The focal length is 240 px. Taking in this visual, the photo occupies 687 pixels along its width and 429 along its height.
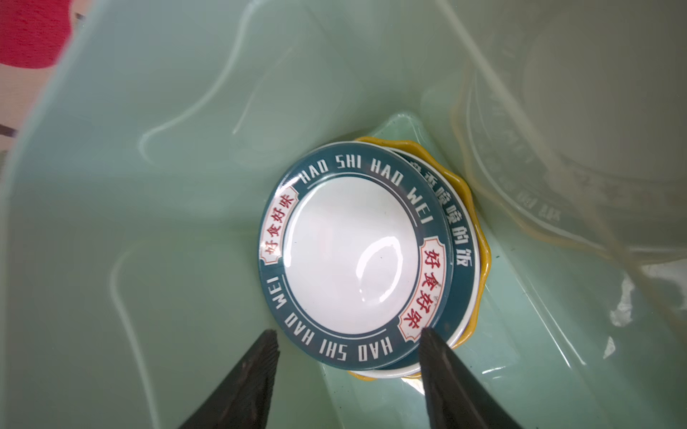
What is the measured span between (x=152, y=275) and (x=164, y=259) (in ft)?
0.041

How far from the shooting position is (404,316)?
7.84 inches

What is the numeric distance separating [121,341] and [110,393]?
0.080ft

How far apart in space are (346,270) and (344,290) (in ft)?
0.057

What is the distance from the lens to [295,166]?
0.234 meters

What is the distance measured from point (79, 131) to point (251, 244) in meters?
0.144

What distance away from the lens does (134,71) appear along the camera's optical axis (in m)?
0.125

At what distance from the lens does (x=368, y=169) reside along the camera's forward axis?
21.2cm

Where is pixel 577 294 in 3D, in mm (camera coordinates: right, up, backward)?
(164, -60, -170)

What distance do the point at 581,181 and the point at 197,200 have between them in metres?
0.301

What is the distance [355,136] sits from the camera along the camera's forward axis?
0.790 feet

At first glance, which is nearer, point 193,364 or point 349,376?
point 193,364

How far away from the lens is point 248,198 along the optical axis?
242 mm

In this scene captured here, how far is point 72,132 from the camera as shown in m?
0.136

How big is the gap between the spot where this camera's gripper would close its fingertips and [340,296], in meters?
0.131

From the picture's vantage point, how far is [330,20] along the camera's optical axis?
0.441ft

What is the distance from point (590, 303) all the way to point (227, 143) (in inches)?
11.22

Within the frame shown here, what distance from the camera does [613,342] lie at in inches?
6.28

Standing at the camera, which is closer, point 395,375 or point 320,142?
point 395,375

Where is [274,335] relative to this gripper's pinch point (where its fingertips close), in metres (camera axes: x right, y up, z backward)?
(-0.028, 0.001, -0.002)

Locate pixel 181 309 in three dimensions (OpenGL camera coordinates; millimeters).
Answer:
(-120, -71, -173)

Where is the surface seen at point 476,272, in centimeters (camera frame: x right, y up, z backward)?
(9.4, -4.7, -17.5)

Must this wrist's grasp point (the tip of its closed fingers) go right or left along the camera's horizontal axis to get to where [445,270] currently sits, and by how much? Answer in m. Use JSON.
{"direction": "right", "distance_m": 0.076}

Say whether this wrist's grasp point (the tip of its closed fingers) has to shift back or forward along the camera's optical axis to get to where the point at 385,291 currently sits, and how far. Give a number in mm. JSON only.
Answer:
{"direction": "forward", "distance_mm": 116}

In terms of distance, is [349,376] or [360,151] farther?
[349,376]
